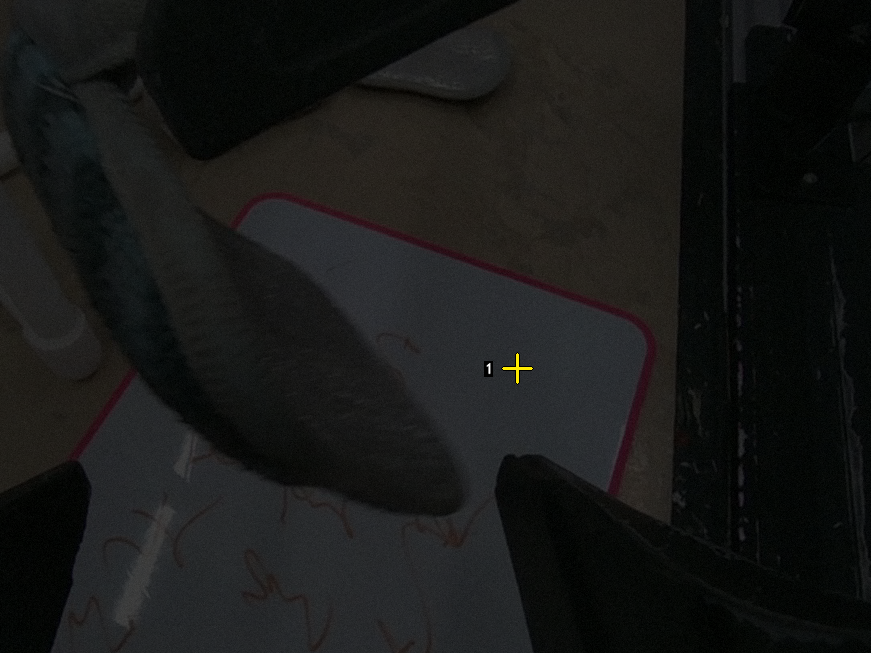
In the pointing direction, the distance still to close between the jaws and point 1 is 20.5 centimetres.
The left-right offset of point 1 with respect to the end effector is 12.0 centimetres to the right.
